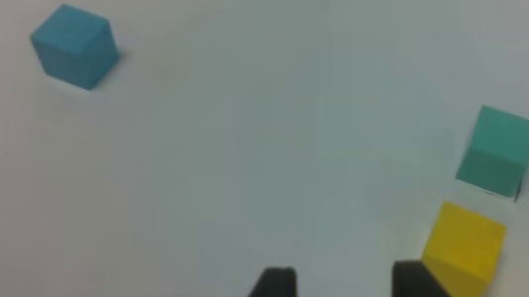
<question>Suppose the yellow cube @ 463,247 stays put and the gripper edges right from the camera's view. Does the gap between them shrink?</question>
<answer>yes</answer>
<question>If a tool sits on the right side of the yellow cube @ 463,247 in the camera's view and pushes it sideways, will the yellow cube @ 463,247 move away from the gripper?</question>
<answer>no</answer>
